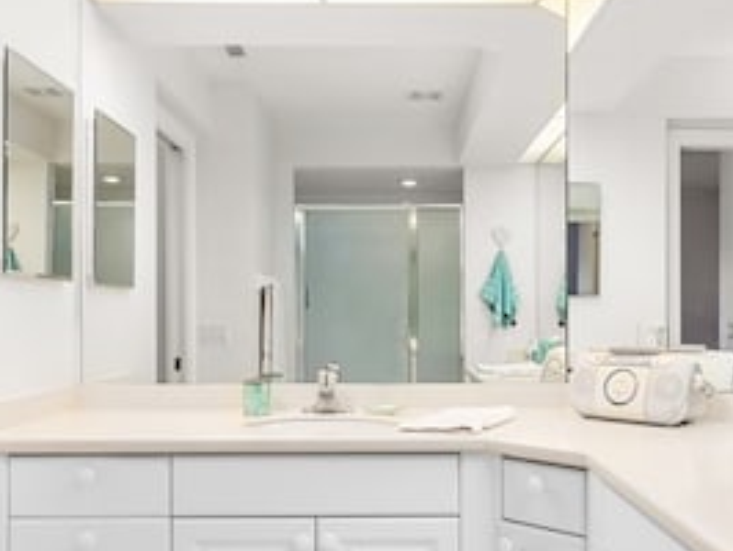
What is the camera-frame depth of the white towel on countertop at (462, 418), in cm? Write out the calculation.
Opposite edges: (400, 421), (512, 419)
Actual size parallel to the image plane ≈ 28.8 cm
Size in the image = √((512 - 400)² + (421 - 419)²) = 112 px
Focal length ≈ 860 px
Depth = focal length · actual size / size in the image = 860 · 28.8 / 112 = 221.1 cm
